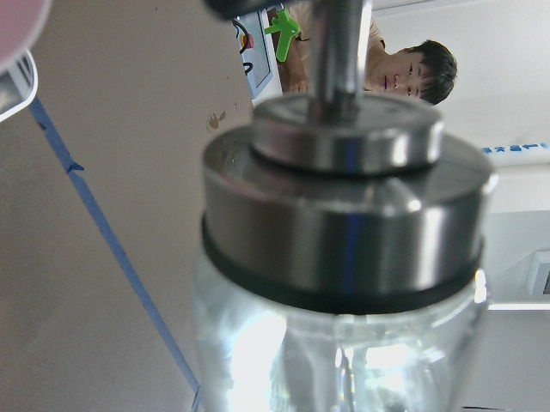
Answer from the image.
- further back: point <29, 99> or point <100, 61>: Point <100, 61>.
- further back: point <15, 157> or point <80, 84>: Point <80, 84>.
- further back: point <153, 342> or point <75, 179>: Point <153, 342>.
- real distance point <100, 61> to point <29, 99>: 3.8 in.
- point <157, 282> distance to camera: 13.3 in.
